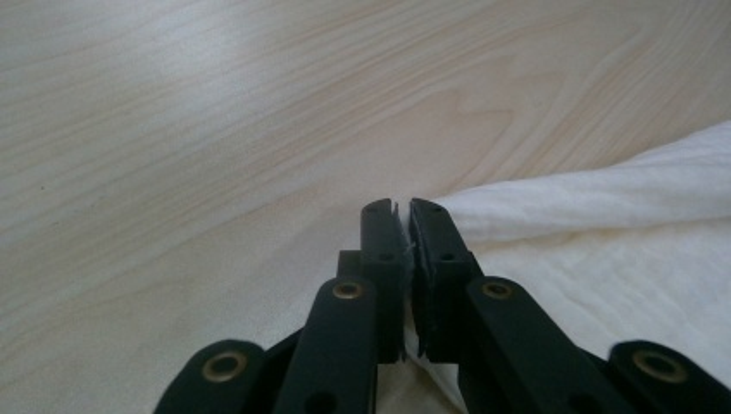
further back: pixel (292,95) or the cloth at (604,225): pixel (292,95)
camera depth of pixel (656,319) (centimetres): 9.7
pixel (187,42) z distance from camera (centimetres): 15.4
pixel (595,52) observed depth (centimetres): 18.3
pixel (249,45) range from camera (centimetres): 15.8
